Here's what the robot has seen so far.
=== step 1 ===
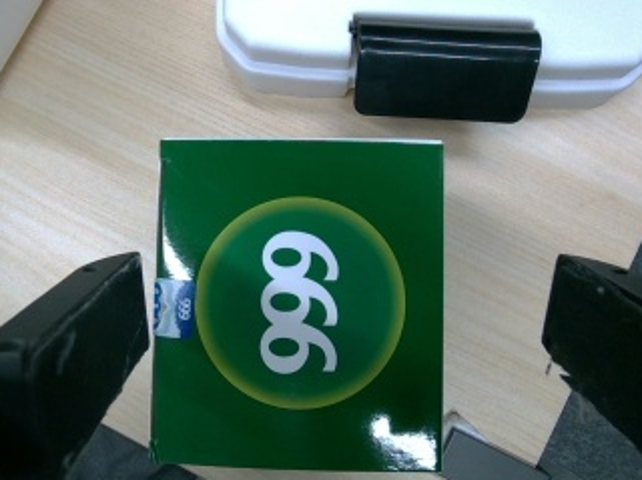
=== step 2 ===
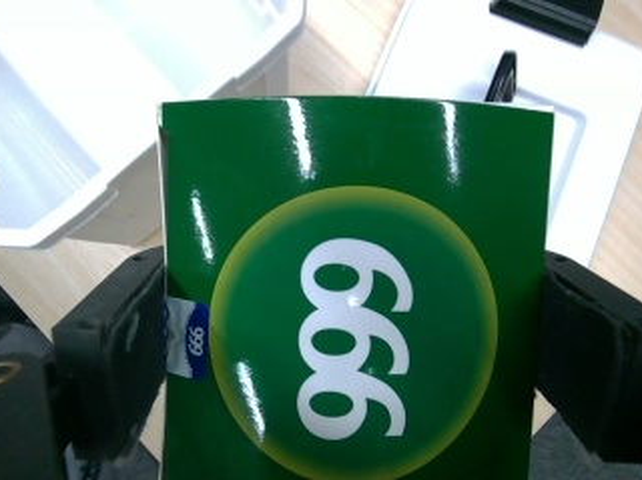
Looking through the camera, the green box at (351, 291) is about 7.1 cm away.
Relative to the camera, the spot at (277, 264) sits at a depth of 7.1 cm.
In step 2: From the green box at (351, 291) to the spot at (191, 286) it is 2.7 cm.
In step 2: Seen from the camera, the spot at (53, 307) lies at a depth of 29.7 cm.
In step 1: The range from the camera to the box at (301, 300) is 11.1 cm.
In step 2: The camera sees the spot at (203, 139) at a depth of 6.9 cm.
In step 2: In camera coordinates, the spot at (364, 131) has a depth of 6.9 cm.
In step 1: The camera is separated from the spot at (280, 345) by 11.0 cm.
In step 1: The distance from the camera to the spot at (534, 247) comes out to 19.0 cm.
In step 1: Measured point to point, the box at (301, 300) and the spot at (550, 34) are 14.2 cm apart.
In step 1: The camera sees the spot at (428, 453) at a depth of 11.1 cm.
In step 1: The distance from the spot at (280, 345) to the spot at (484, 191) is 12.4 cm.
